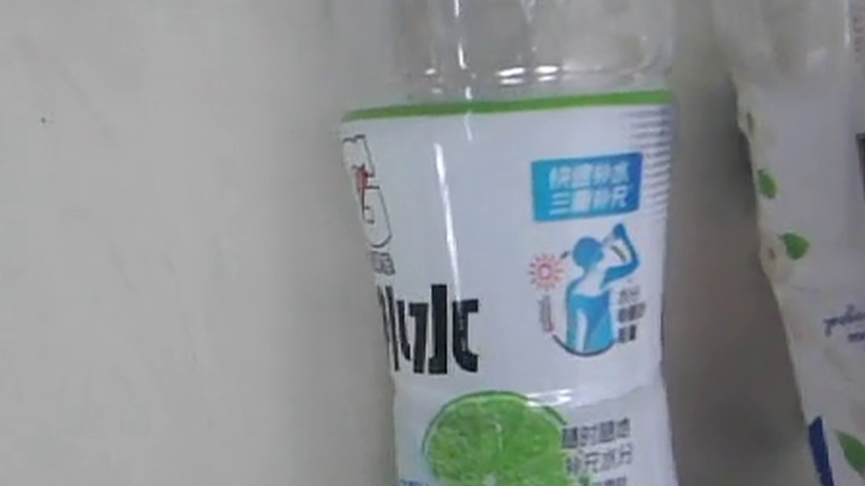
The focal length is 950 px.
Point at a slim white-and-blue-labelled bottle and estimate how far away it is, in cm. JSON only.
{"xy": [503, 26], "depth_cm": 17.1}
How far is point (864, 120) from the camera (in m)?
0.221
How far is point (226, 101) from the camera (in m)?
0.208
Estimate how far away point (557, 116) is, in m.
0.169
